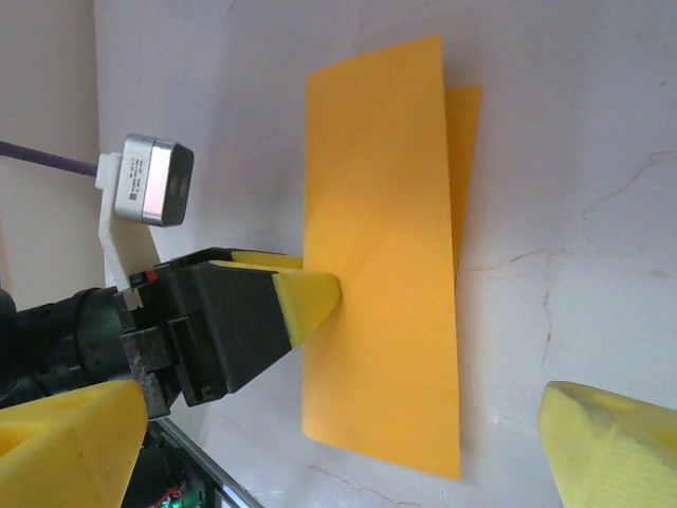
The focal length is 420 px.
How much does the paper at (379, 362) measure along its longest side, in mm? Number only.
203
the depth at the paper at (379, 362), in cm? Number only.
21.2
